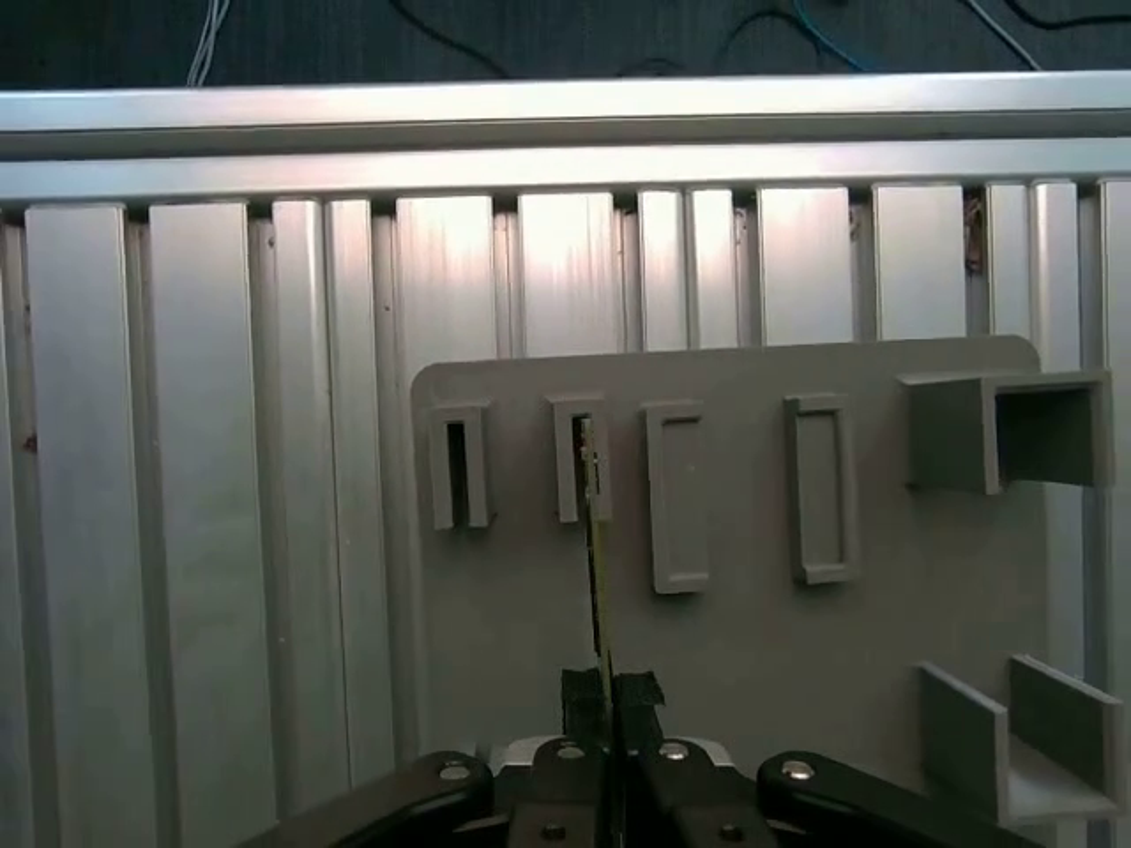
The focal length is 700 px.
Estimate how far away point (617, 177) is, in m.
0.230
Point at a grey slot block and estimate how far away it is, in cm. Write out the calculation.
Position in the image: (819, 423)
Edge pixels: (817, 396), (827, 582)
Apparent span = √((827 − 817)² + (582 − 396)²) = 186 px
Actual span ≈ 5.8 cm
Distance = focal length × actual span ÷ apparent span = 700 × 5.8 ÷ 186 = 21.8 cm
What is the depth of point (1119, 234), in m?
0.238
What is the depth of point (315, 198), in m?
0.229
